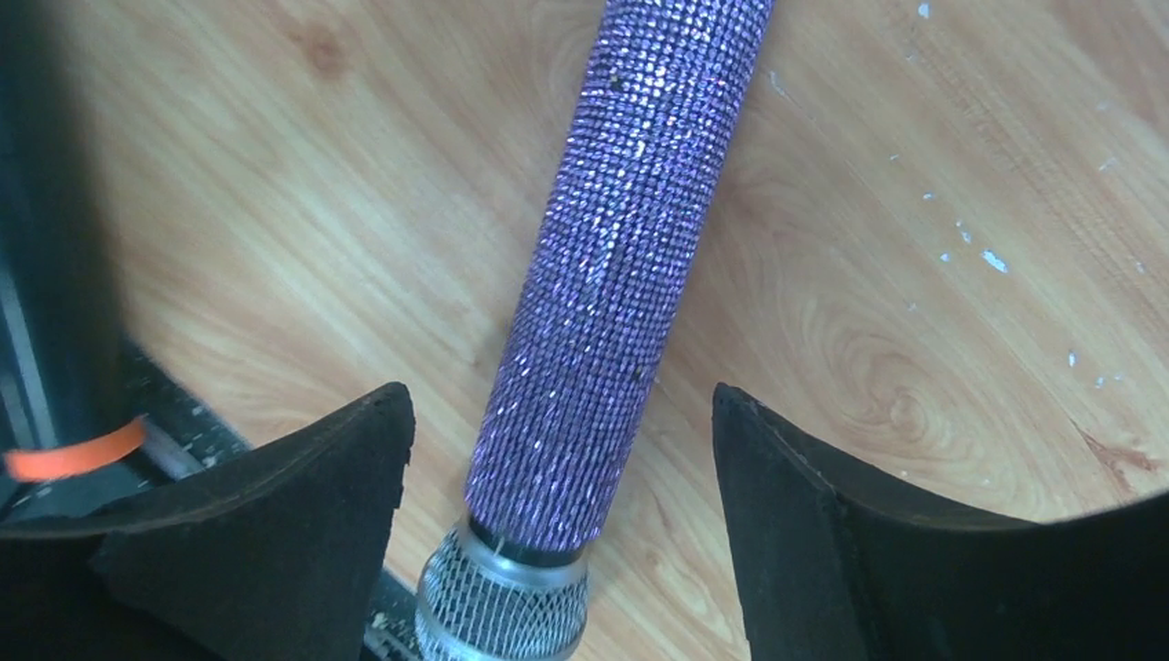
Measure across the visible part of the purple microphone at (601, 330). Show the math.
Actual span ≈ 3.8 cm
Edge pixels: (519, 305), (663, 349)
Span in pixels = sqrt((663 - 519)^2 + (349 - 305)^2) = 151 px
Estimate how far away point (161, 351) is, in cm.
19.6
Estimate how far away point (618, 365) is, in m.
0.145
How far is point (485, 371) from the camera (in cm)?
18.7
